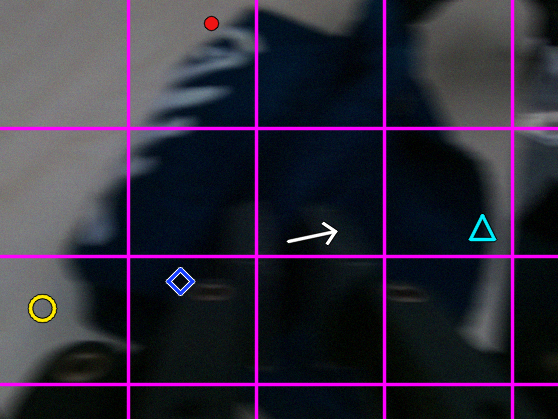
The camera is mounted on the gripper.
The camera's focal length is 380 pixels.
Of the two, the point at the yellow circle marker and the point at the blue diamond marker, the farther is the point at the yellow circle marker.
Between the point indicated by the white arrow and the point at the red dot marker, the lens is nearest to the point indicated by the white arrow.
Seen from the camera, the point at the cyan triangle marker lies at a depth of 0.207 metres.
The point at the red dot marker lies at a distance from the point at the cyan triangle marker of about 0.223 metres.
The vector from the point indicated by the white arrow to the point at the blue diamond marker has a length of 0.057 metres.
